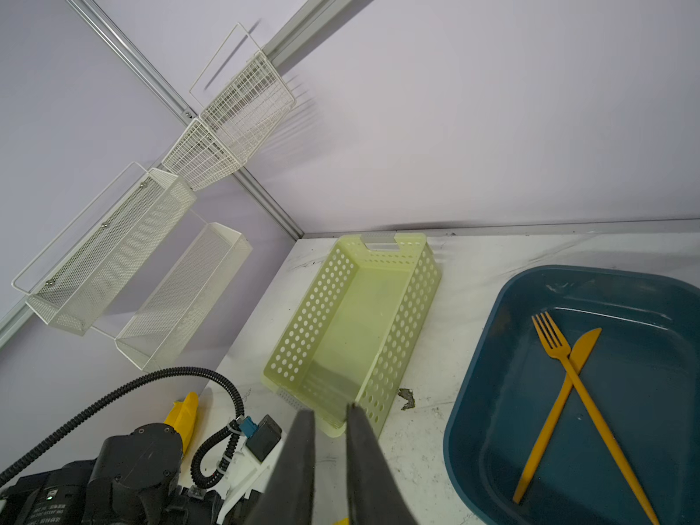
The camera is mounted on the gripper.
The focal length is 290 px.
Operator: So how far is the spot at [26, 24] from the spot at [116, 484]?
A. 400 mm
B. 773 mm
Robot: B
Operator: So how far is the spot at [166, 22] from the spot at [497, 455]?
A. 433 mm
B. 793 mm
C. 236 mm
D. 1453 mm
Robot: B
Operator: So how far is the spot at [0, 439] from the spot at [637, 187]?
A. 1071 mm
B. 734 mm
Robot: A
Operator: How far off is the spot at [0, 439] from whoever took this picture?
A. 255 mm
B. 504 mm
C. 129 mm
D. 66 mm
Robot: B
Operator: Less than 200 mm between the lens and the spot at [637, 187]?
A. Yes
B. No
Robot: B
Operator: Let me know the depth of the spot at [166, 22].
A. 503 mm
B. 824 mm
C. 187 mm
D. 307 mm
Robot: A
